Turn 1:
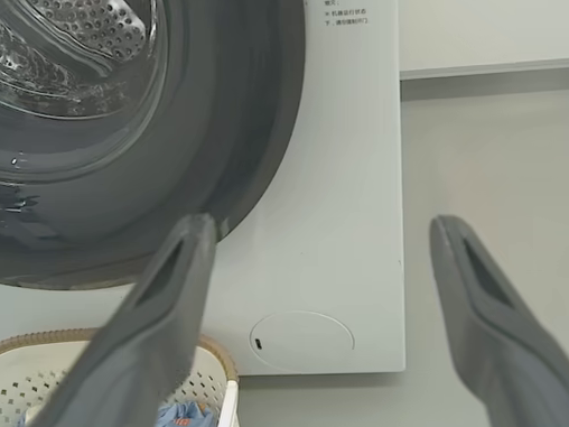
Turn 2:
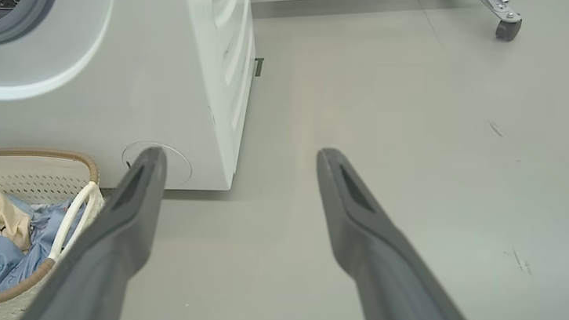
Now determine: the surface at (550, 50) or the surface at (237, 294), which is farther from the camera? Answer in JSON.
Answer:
{"value": "surface at (550, 50)"}
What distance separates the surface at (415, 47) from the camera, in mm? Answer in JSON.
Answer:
{"value_mm": 907}
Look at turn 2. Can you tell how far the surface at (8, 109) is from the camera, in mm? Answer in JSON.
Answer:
{"value_mm": 464}
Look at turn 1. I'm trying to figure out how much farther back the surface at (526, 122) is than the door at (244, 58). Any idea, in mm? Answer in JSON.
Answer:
{"value_mm": 622}
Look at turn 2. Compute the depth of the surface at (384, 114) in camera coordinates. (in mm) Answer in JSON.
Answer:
{"value_mm": 735}
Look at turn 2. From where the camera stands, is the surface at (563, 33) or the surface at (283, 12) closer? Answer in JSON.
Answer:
{"value": "surface at (563, 33)"}
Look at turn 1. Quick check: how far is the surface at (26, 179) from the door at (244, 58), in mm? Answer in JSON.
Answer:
{"value_mm": 212}
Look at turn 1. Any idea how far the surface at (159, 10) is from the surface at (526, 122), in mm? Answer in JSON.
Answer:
{"value_mm": 790}
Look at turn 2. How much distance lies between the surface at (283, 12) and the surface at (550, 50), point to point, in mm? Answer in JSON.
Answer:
{"value_mm": 626}
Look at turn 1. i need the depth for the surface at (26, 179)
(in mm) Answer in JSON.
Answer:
{"value_mm": 433}
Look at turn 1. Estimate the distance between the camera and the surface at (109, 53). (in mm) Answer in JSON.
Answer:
{"value_mm": 417}
